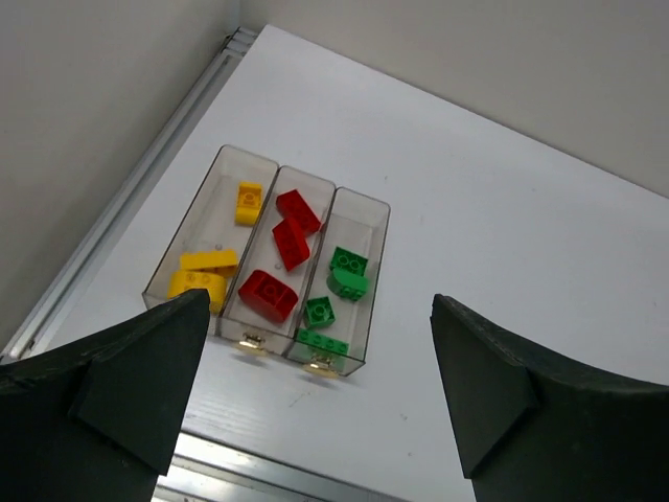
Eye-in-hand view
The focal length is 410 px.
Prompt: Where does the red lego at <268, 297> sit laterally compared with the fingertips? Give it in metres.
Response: Roughly 0.070m left.

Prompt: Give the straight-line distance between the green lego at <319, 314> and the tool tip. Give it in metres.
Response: The green lego at <319, 314> is 0.343m away.

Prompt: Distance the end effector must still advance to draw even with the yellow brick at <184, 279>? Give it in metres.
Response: Approximately 0.178m.

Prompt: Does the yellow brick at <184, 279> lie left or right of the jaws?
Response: I'd say left.

